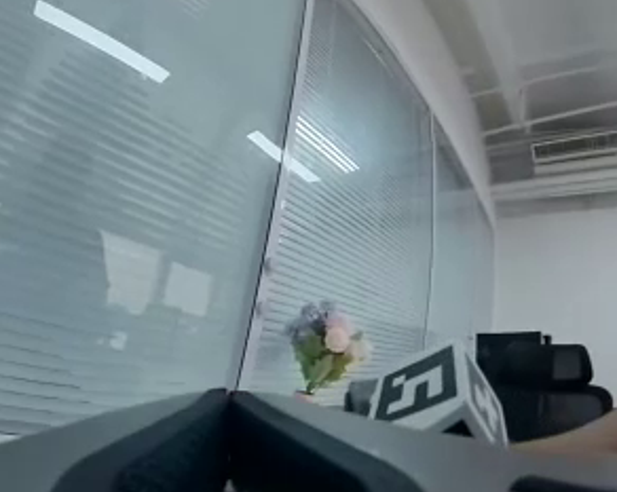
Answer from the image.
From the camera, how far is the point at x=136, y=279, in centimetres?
Estimated at 47.8 cm.
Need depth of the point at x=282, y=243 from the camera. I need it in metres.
About 0.748 m.
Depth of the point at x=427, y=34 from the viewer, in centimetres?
Around 218.4 cm.
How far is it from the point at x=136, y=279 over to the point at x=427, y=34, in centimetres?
Somewhere around 268.3 cm.
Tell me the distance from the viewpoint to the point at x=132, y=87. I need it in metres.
About 0.471 m from the camera.
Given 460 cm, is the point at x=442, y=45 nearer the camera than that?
Yes
